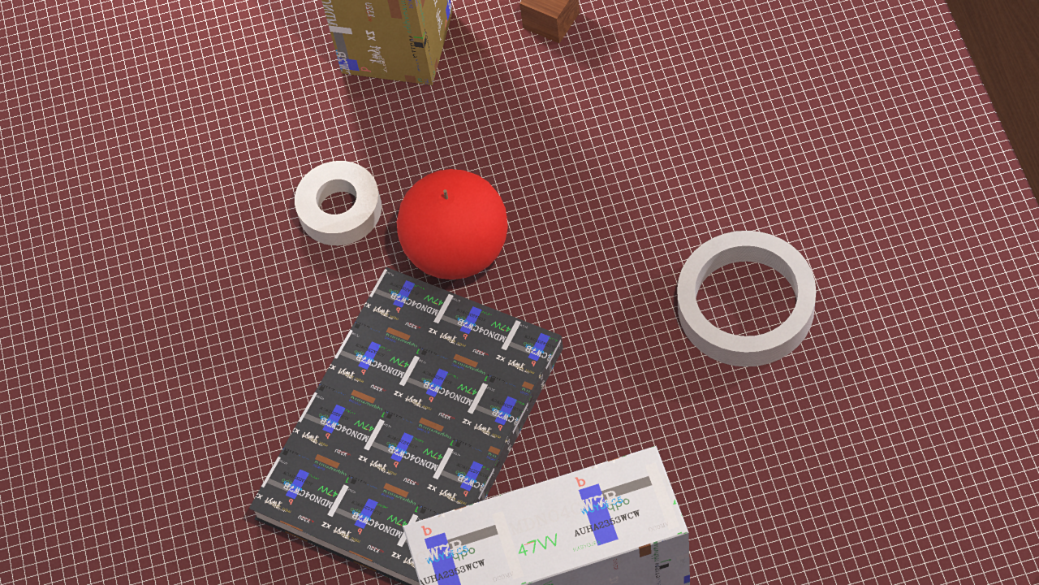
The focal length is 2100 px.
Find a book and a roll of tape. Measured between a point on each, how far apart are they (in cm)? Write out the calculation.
Book: at (406, 422), depth ~ 152.5 cm
Roll of tape: at (754, 252), depth ~ 157.6 cm
Difference in the image plane ~ 28.7 cm
Depth difference = 157.6 - 152.5 = 5.1 cm
Straight-line distance = sqrt(difference in the image plane**2 + depth difference**2) = sqrt(28.7**2 + 5.1**2) = 29.1 cm
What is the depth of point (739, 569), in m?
1.47
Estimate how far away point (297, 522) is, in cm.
149.4
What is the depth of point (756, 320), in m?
1.56
